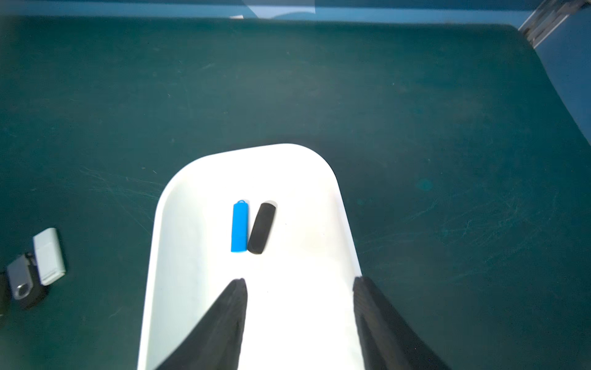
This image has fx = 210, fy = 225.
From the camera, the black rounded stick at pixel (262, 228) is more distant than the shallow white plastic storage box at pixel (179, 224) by 32 millimetres.
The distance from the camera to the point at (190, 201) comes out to 221 millimetres.
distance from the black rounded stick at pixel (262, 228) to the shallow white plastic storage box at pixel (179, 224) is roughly 86 millimetres
